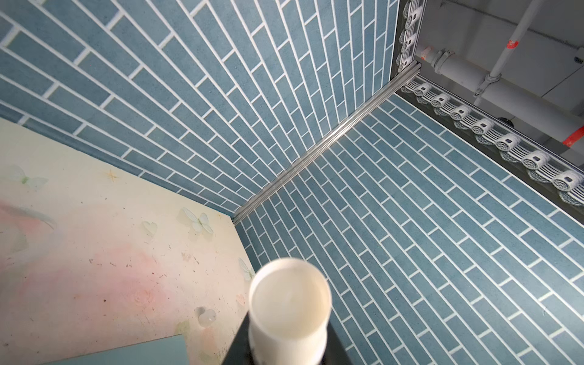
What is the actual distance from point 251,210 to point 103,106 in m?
0.567

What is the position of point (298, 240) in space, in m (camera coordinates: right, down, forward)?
(0.055, 0.147, 0.779)

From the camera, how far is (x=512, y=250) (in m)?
0.548

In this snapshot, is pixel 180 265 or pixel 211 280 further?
pixel 211 280

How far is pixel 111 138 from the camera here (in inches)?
17.88

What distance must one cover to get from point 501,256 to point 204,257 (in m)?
0.803

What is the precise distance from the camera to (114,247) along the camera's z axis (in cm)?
36.0

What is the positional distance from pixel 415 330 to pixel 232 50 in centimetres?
82.0

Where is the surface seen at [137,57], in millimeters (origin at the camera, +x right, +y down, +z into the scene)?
(-271, -247, 380)

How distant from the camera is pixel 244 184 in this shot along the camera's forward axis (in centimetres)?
79.5

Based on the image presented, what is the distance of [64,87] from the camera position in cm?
35.9

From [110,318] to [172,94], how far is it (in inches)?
15.99

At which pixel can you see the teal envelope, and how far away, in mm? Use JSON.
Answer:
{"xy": [151, 350], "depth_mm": 309}

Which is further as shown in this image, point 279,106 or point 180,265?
point 279,106

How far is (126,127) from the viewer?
452 millimetres

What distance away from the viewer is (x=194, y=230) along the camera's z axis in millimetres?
584

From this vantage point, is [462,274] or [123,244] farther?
[462,274]

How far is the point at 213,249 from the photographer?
2.002 ft
